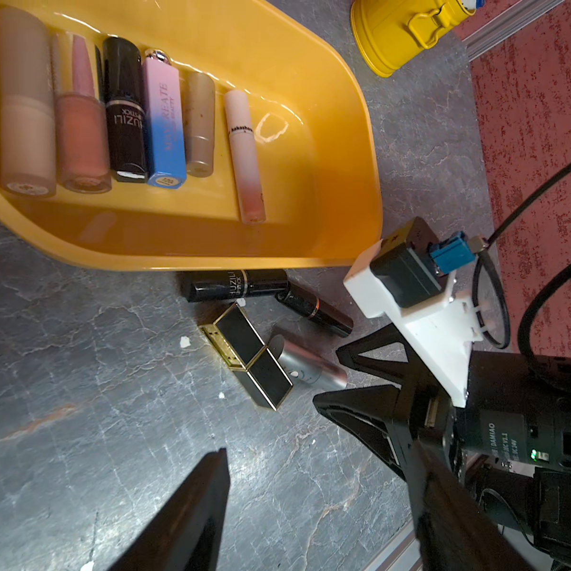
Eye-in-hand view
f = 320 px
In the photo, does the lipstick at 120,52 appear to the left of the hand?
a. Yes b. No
a
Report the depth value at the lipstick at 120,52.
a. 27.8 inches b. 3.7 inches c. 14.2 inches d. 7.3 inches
d
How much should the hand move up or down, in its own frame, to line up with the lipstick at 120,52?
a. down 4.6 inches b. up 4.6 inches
b
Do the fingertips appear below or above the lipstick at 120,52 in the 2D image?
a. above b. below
b
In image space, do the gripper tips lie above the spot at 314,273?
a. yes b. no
b
